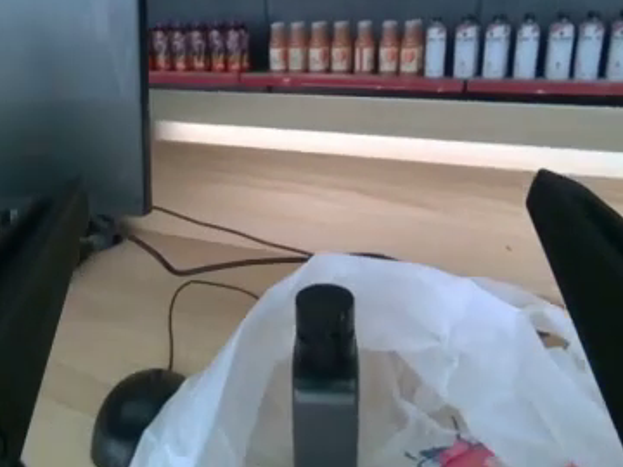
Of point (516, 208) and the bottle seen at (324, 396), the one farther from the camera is point (516, 208).
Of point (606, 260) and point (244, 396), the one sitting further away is point (244, 396).
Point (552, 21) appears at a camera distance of 178.9 centimeters.
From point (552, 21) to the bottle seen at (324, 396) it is 181.4 centimeters.
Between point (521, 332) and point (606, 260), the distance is 32.3 centimeters.
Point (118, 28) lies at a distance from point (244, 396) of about 31.7 centimeters.
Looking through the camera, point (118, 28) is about 46.6 centimeters away.
